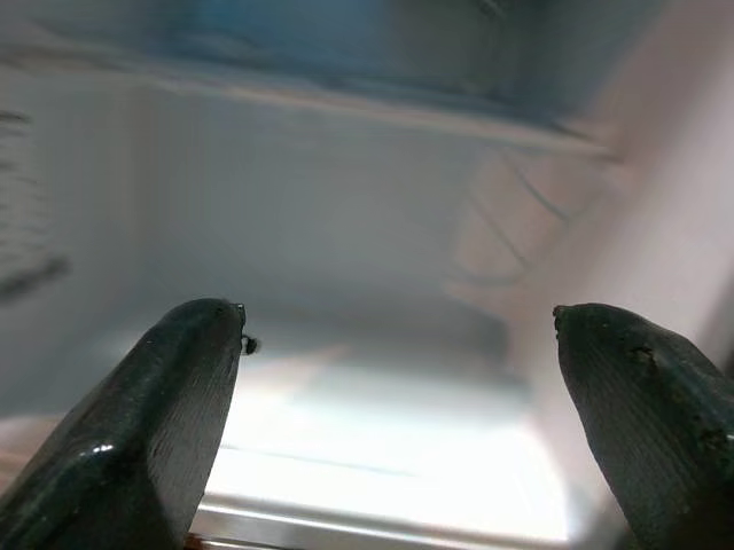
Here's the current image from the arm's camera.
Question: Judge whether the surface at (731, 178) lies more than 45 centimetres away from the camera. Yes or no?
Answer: no

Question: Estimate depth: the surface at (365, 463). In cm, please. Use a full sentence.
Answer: From the viewpoint of this photo, the surface at (365, 463) is 27.5 centimetres away.

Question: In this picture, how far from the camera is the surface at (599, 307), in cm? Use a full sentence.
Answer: In this image, the depth of the surface at (599, 307) is roughly 8.8 centimetres.

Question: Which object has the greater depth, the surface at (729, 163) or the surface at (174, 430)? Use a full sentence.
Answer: Ranking the surface at (729, 163) and the surface at (174, 430) by depth, the farther comes out as the surface at (729, 163).

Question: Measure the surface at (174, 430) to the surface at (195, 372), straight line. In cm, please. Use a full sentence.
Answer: The straight-line distance between the surface at (174, 430) and the surface at (195, 372) is 0.9 centimetres.

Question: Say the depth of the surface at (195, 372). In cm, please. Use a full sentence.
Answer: The z-distance from the camera to the surface at (195, 372) is 7.1 centimetres.

